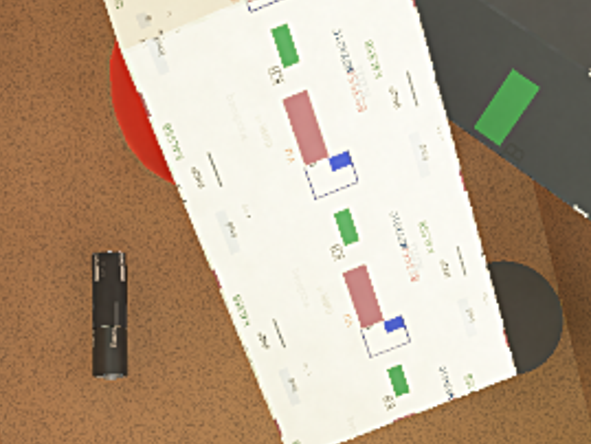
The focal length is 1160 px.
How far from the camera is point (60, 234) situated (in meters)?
0.471

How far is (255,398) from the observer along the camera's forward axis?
0.472 m

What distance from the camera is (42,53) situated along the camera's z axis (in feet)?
1.593

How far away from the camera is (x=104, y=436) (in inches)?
18.01

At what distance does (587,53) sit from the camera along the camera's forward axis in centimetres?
33.9

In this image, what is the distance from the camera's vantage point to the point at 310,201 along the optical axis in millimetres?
297
